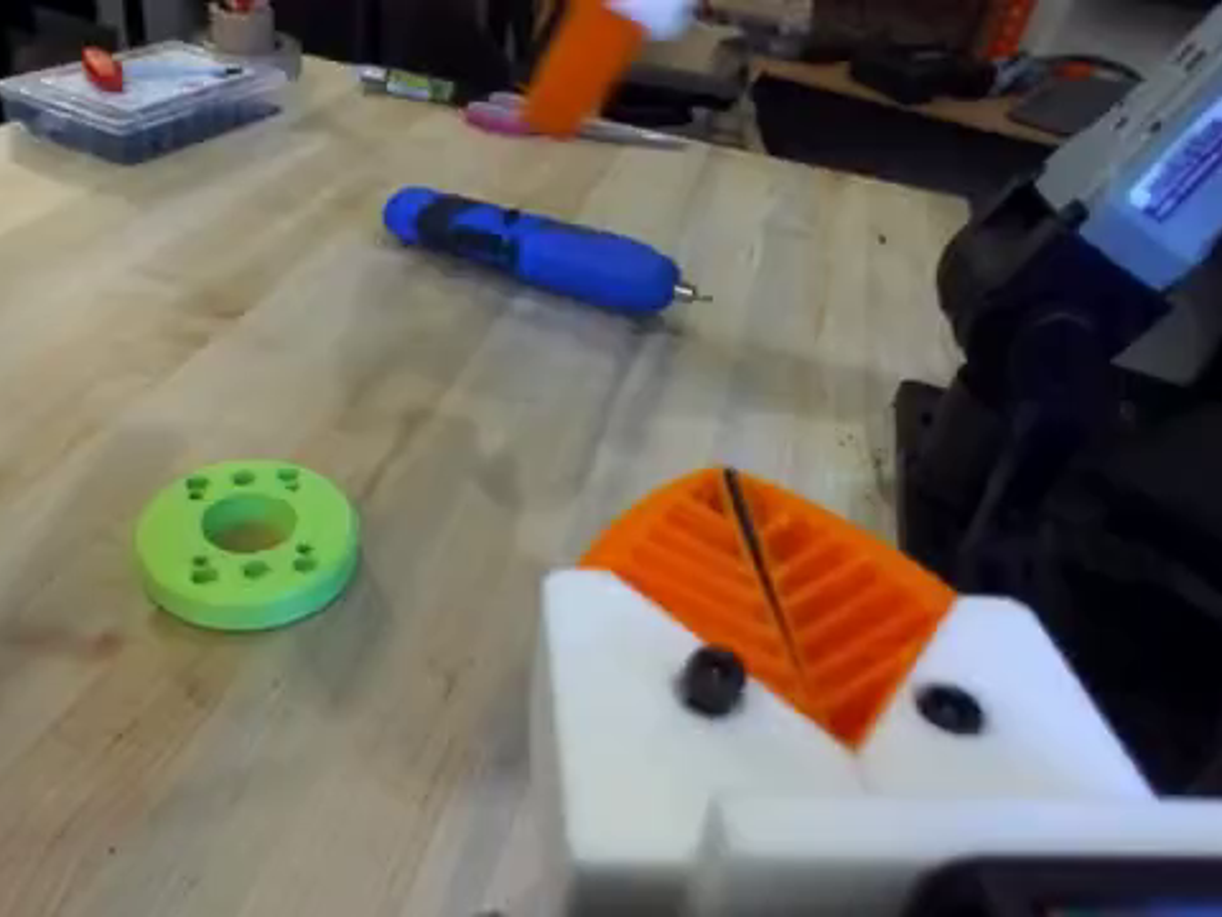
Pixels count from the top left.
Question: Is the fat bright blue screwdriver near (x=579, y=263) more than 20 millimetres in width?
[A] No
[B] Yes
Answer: [B]

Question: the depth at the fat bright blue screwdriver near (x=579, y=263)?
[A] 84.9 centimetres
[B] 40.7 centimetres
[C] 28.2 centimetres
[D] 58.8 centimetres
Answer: [D]

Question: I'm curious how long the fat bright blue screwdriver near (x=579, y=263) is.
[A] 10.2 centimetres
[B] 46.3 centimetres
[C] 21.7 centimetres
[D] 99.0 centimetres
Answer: [C]

